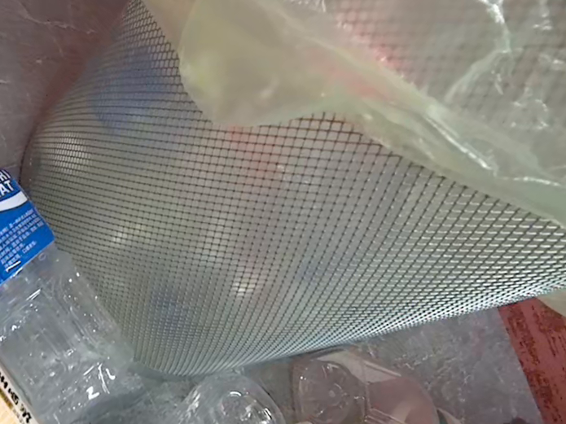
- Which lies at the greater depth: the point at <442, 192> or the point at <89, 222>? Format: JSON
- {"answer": "point at <89, 222>"}
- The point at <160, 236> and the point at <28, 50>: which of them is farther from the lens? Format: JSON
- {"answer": "point at <28, 50>"}
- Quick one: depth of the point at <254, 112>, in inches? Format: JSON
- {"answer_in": 7.1}
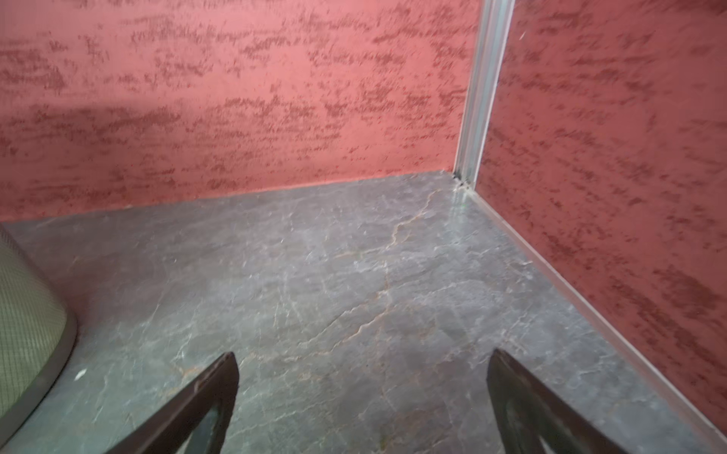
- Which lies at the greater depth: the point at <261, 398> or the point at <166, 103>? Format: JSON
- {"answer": "point at <166, 103>"}
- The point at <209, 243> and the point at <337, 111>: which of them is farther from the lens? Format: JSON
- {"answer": "point at <337, 111>"}
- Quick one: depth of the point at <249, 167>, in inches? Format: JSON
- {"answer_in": 18.0}
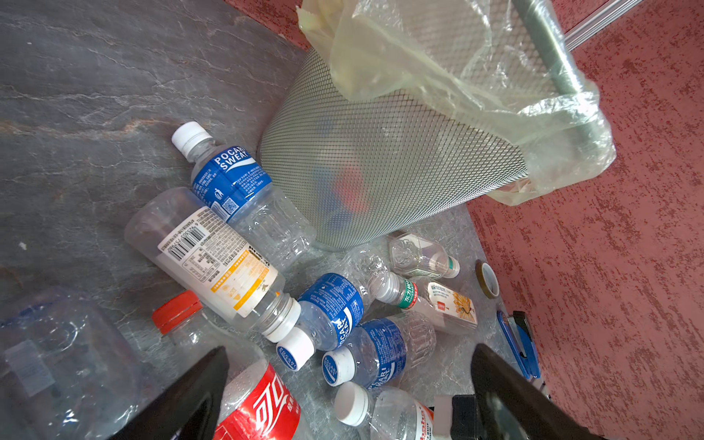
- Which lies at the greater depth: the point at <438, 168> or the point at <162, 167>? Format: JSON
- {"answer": "point at <162, 167>"}
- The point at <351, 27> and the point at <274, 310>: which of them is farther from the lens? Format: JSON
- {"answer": "point at <274, 310>"}
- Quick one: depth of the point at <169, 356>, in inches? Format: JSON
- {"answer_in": 7.9}
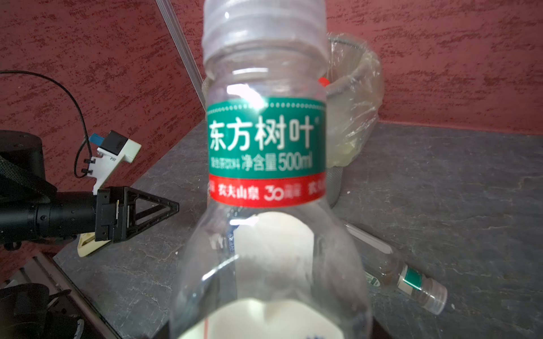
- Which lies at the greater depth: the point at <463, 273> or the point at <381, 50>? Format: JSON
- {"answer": "point at <381, 50>"}
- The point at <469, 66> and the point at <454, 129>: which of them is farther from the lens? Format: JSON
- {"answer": "point at <454, 129>"}
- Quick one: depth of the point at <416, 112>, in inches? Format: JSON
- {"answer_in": 21.9}
